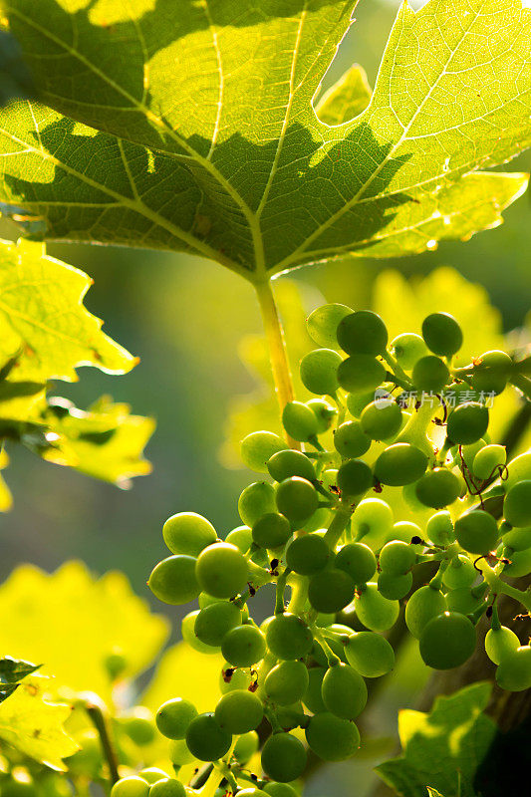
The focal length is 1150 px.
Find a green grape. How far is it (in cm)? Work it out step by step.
Pixel: (344, 691)
Endpoints: (337, 664), (351, 718)
Apparent span = √((351 − 337)² + (718 − 664)²) = 56 px
Actual span ≈ 1.1 cm
Depth = focal length × actual span ÷ apparent span = 1150 × 1.1 ÷ 56 = 22.6 cm
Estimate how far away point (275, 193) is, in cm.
27.8
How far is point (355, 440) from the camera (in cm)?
23.8
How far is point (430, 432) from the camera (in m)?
0.25
